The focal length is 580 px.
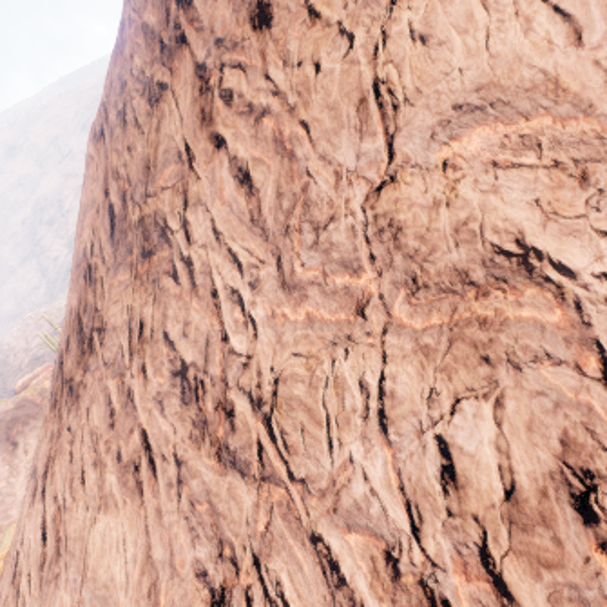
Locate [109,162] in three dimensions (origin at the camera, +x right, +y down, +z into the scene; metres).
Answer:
(-2.56, -1.79, 7.58)

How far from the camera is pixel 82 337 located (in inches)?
270

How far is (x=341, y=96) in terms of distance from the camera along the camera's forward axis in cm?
360

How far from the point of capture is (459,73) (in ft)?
9.97

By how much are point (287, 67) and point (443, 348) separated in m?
2.32

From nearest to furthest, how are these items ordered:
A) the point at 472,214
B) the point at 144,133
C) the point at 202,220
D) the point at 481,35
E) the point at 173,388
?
1. the point at 472,214
2. the point at 481,35
3. the point at 173,388
4. the point at 202,220
5. the point at 144,133

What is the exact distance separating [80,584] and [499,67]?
4885 millimetres

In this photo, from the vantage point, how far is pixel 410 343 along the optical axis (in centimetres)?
284

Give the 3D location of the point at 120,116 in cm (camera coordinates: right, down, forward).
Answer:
(-228, -223, 724)

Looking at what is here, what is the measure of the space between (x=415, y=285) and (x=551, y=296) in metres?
0.64

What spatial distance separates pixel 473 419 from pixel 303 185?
6.00 ft

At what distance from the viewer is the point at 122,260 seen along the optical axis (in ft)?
20.1

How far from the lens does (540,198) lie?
260cm

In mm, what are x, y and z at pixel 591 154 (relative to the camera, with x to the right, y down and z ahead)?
(1080, -542, 2502)

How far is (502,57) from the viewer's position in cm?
290

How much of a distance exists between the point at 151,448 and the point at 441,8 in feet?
11.3

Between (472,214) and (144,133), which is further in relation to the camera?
(144,133)

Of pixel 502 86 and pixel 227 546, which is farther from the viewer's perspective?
pixel 227 546

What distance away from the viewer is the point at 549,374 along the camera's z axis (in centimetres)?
235

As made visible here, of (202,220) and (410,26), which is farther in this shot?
(202,220)

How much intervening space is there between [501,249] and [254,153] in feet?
6.90

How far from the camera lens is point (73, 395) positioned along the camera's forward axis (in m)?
6.40

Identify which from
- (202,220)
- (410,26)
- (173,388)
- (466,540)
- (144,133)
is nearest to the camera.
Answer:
(466,540)
